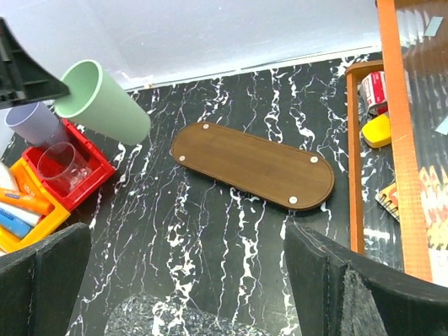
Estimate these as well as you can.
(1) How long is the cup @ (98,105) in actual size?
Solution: About 137 millimetres.
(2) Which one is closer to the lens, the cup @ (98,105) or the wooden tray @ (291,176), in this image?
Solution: The cup is closest.
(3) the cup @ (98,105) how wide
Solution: 74 millimetres or so.
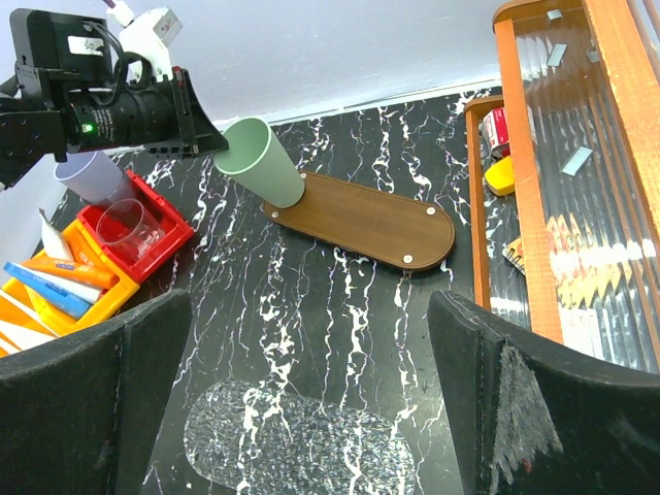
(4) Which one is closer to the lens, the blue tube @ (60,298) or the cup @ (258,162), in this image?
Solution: The cup is closest.
